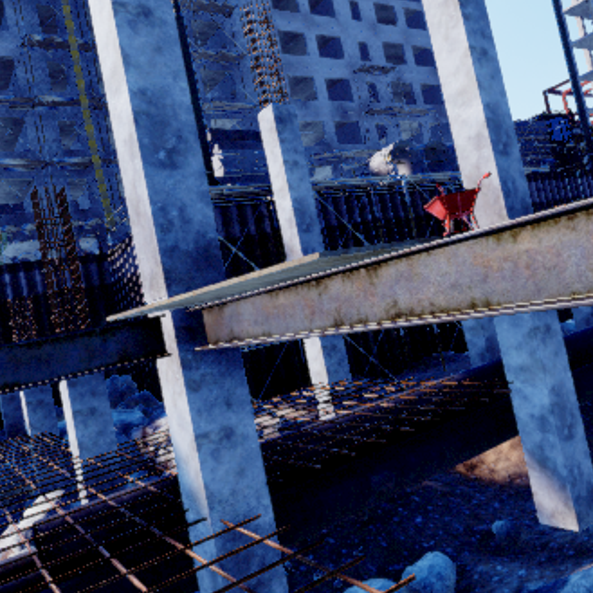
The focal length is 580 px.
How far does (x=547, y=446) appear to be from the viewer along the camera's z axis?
315 inches

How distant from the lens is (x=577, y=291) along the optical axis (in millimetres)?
2300

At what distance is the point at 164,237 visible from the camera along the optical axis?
517 cm

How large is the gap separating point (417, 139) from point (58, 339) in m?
62.2

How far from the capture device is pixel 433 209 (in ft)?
20.4

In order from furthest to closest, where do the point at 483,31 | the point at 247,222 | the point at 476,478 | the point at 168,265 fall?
1. the point at 247,222
2. the point at 476,478
3. the point at 483,31
4. the point at 168,265

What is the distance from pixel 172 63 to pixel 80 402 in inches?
237

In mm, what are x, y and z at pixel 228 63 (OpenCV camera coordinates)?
(-5430, -18396, 44637)

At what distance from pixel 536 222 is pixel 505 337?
624 cm

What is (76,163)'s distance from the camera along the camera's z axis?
3679cm

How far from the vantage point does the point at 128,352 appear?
5147 millimetres

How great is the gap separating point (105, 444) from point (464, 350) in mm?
14674

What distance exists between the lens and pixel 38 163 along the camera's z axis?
35.4 m

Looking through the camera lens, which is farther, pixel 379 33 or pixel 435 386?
pixel 379 33

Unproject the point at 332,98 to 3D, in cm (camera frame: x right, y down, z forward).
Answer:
(342, -1916, 5466)

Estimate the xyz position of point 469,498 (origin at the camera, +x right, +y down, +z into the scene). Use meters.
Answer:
(3.24, 3.76, 11.02)

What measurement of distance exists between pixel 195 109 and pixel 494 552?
13.7m

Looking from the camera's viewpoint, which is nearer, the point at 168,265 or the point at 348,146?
the point at 168,265

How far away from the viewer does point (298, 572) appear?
876 centimetres

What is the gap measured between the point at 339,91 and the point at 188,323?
52560 mm

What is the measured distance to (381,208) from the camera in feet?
64.4

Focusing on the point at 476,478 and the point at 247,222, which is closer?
the point at 476,478

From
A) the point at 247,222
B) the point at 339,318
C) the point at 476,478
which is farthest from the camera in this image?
the point at 247,222
